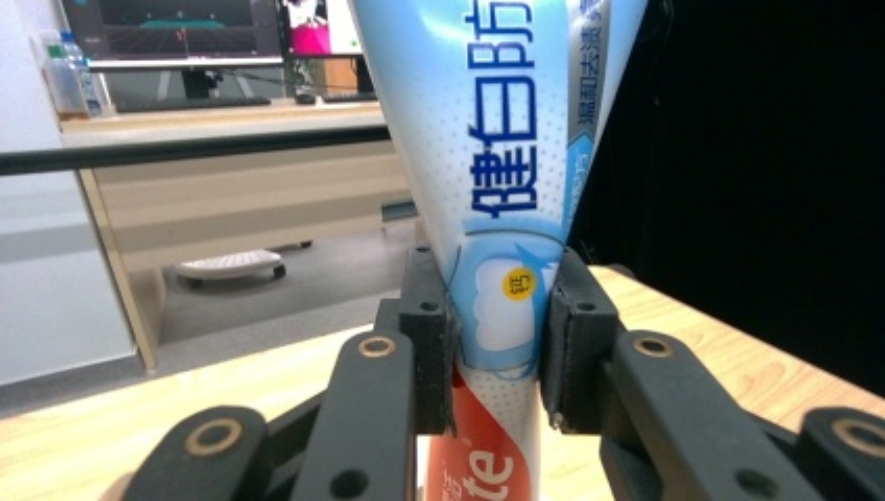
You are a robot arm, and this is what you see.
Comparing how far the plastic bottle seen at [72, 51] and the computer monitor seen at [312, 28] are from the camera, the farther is the computer monitor.
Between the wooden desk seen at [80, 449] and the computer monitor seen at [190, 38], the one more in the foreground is the wooden desk.
